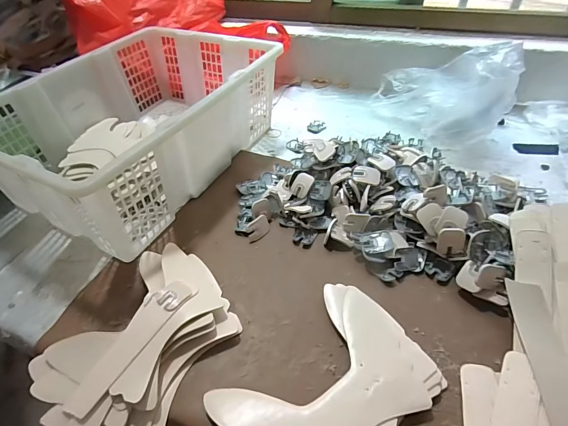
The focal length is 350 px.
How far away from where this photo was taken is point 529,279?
1.357 feet

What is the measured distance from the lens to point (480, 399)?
0.364 m

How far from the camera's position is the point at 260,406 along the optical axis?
0.351 meters

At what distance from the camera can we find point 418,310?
0.440 metres

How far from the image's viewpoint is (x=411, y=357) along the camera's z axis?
383mm

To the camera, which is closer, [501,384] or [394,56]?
[501,384]

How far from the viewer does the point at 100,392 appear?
34.0 cm

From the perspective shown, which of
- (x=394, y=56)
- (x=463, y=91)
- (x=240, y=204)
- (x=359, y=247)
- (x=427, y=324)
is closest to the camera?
(x=427, y=324)

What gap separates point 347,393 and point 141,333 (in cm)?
22.9

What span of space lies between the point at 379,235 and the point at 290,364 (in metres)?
0.210

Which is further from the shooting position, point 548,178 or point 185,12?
point 185,12

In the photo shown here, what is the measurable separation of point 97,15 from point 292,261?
65.2 cm

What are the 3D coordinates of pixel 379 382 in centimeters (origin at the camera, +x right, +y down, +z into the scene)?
(9.6, 17.4, 36.3)

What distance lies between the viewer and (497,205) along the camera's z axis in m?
0.523

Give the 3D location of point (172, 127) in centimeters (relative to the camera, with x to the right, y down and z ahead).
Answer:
(-14.8, -11.3, 44.7)

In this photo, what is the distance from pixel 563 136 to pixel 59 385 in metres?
0.817

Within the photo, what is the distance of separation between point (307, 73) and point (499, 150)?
0.465 meters

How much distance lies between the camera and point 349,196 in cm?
52.7

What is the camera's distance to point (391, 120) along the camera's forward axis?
2.554 ft

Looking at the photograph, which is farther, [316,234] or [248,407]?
[316,234]

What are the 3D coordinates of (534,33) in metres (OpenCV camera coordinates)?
(0.513, -0.370, 0.762)

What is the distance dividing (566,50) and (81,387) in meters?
0.955

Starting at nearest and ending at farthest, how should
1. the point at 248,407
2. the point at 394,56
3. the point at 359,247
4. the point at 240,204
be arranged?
the point at 248,407 → the point at 359,247 → the point at 240,204 → the point at 394,56
